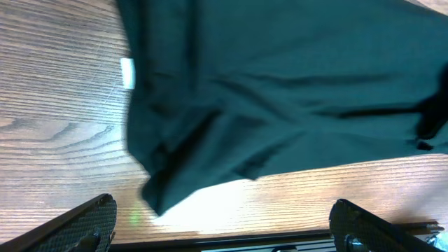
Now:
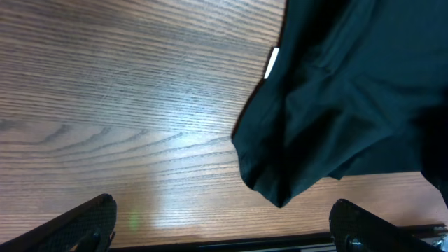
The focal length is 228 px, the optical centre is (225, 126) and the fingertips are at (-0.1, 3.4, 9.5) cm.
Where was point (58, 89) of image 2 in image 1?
[66, 90]
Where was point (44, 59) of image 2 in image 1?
[55, 63]
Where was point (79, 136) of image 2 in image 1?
[84, 134]
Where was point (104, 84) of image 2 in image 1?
[108, 85]
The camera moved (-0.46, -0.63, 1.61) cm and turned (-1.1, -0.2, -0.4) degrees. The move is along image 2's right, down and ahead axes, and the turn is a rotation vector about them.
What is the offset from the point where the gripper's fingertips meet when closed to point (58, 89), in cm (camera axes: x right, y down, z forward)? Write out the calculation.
Match in image 1: (66, 90)
Lens distortion: small
With the camera's turn undone = (66, 90) rotated by (1.1, 0.2, 0.4) degrees = (67, 84)
Shift in x = 67 - 58 = 9 px, too small to triangulate
Depth ≈ 16.5 cm
Right of the camera = (x - centre x) * depth / focal length = (58 - 225) * 16.5 / 228 = -12.1 cm
Down from the camera = (y - centre y) * depth / focal length = (89 - 126) * 16.5 / 228 = -2.7 cm
Offset = (right, down, depth) - fingertips = (-12.1, -2.7, 16.5) - (-0.1, 3.4, 9.5) = (-12.0, -6.1, 7.0) cm
Between the fingers? no
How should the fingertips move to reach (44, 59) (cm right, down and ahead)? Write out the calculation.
Match in image 1: (55, 63)
Lens distortion: small, but the shift is too small to rely on once the turn is undone
Depth ≈ 15.1 cm
Right of the camera = (x - centre x) * depth / focal length = (44 - 225) * 15.1 / 228 = -12.0 cm
Down from the camera = (y - centre y) * depth / focal length = (59 - 126) * 15.1 / 228 = -4.4 cm
Offset = (right, down, depth) - fingertips = (-12.0, -4.4, 15.1) - (-0.1, 3.4, 9.5) = (-11.9, -7.8, 5.6) cm
Between the fingers? no
